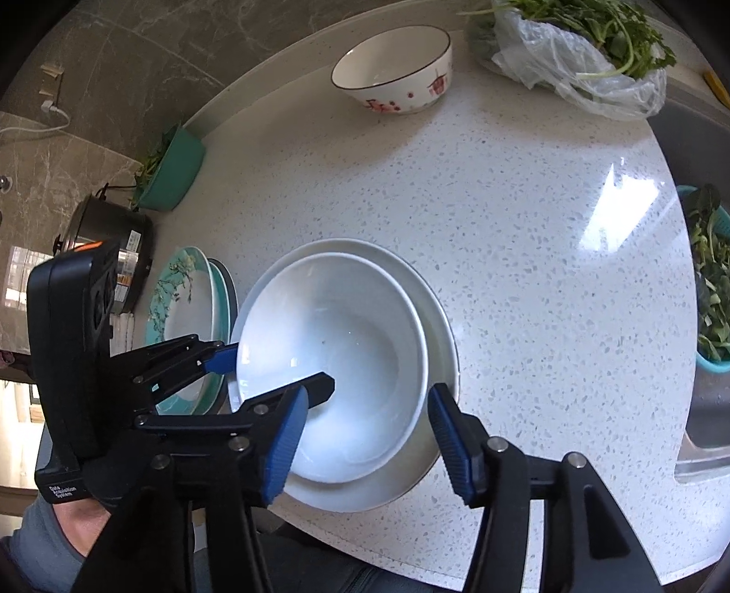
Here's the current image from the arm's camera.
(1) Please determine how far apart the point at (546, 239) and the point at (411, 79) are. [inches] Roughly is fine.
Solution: 6 inches
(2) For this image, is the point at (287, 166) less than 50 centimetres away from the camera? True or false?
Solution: true
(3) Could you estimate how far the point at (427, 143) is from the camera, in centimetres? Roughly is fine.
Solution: 21 centimetres
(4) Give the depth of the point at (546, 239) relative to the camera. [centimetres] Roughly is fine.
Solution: 15 centimetres
